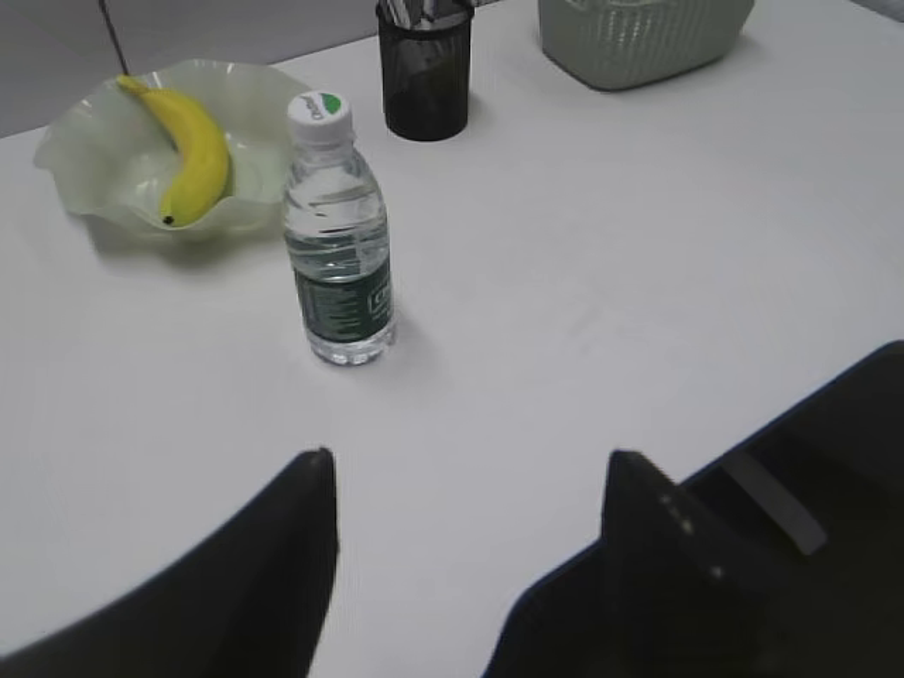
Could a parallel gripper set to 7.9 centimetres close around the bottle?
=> yep
